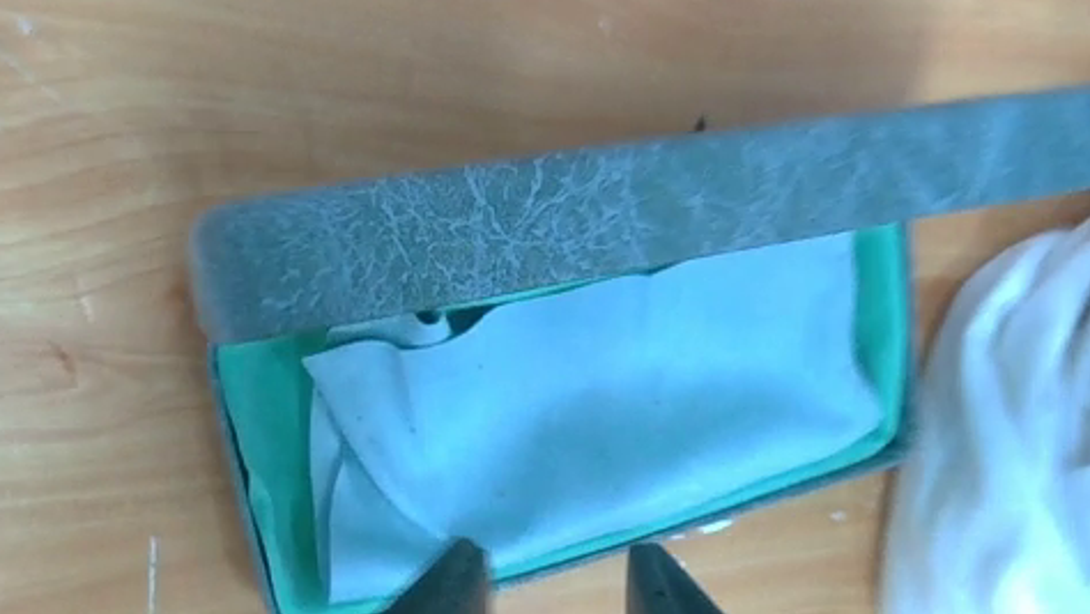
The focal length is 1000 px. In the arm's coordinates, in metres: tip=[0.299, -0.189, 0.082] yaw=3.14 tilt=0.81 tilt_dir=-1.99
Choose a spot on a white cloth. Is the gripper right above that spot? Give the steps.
White cloth: at (635, 392)
Where the gripper would land: (439, 484)
Gap right in the picture ~ 0.044 m
Gap up in the picture ~ 0.018 m
Picture right, in the arm's axes = (cos(yaw), sin(yaw)) = (cos(3.14), sin(3.14)) = (-1.000, 0.002)
Picture up, in the arm's axes = (-sin(yaw), cos(yaw)) = (-0.002, -1.000)
Move = gap right * picture right + gap up * picture up = 0.044 * (-1.000, 0.002) + 0.018 * (-0.002, -1.000) = (-0.044, -0.018) m
New position = tip + move = (0.299, -0.189) + (-0.044, -0.018) = (0.255, -0.207) m
Distance to move = sqrt((-0.044)**2 + (-0.018)**2) = 0.048 m
Lined up (within 0.02 m)? 0.048 >= 0.02, so no
